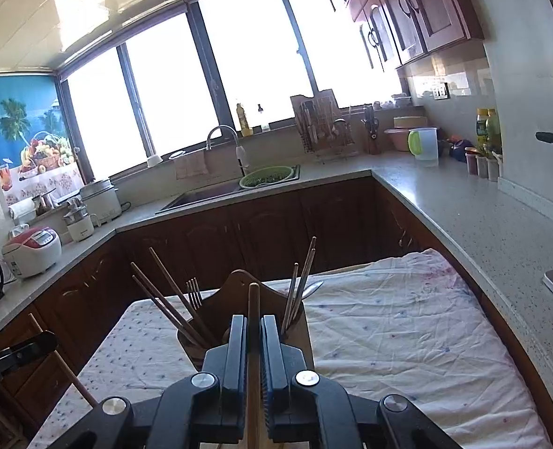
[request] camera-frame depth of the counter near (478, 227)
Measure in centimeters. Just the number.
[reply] 53.1
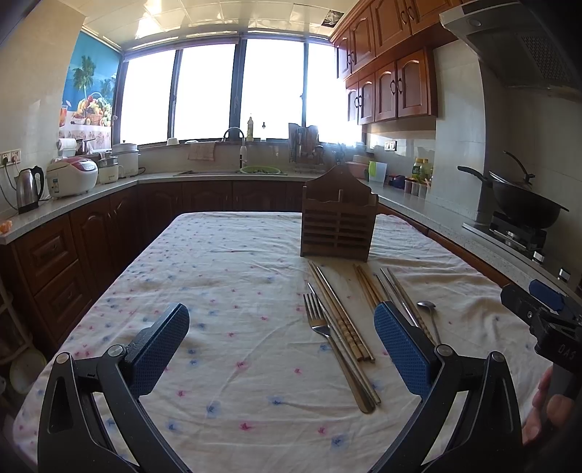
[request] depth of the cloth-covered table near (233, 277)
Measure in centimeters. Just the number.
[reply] 35.7
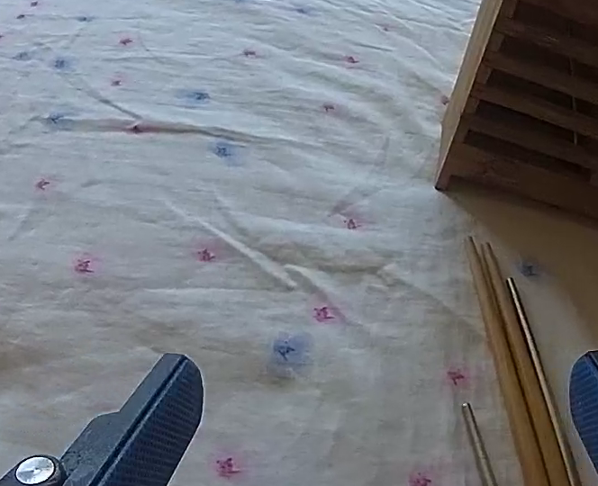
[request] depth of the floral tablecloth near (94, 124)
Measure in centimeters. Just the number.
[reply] 23.7
